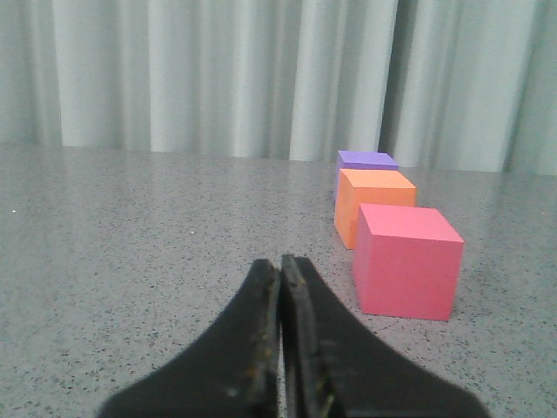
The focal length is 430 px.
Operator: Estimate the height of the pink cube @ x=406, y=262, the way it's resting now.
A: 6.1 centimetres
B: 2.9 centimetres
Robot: A
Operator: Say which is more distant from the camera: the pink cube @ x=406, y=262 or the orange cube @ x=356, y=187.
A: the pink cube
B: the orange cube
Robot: B
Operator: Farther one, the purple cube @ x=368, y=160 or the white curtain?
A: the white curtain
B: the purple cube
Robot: A
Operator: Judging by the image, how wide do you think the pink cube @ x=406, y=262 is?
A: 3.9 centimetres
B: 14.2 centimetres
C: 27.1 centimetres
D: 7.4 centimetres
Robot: D
